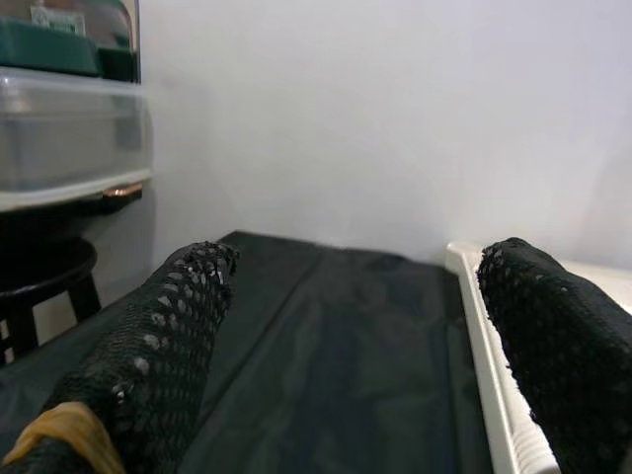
Which has the larger depth value, pixel [68, 58] or pixel [129, 456]? Answer: Pixel [68, 58].
Which has the larger depth value, pixel [362, 451] or pixel [157, 410]? Answer: Pixel [362, 451].
Which has the larger depth value, pixel [21, 114] or pixel [568, 334]? Answer: Pixel [21, 114].
What's the range from the camera to pixel [405, 244]? Roughly is fine. Answer: 0.65 m.
Tell me how far it is between pixel [405, 244] and pixel [21, 114]. Roughly is fine. Answer: 0.53 m.
Can you estimate how far pixel [68, 58] is from pixel [129, 456]? Roughly is fine. Answer: 0.57 m.
